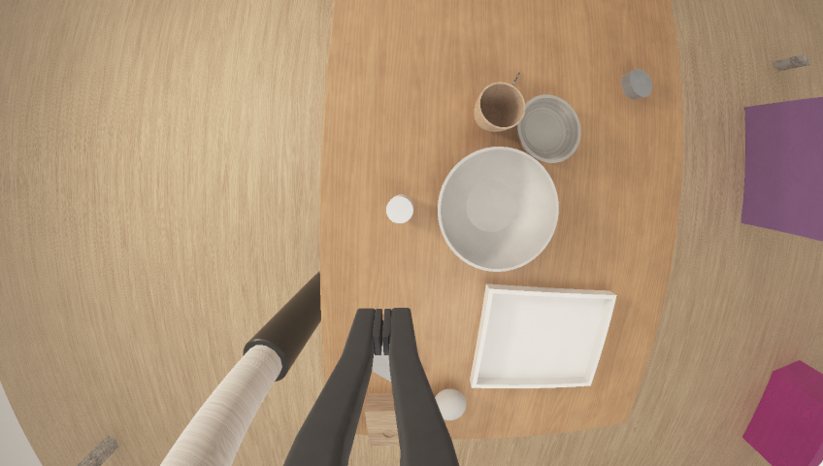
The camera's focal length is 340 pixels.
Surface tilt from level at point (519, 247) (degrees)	53°
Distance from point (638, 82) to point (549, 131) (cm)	19 cm
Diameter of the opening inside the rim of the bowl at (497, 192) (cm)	16 cm
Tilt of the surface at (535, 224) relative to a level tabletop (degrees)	50°
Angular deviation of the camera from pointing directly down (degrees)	9°
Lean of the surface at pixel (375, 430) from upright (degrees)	90°
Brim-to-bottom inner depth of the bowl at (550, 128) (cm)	3 cm
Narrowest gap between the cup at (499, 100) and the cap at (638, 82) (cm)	22 cm
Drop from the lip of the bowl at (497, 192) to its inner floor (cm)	6 cm
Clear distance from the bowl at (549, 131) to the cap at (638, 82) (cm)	13 cm
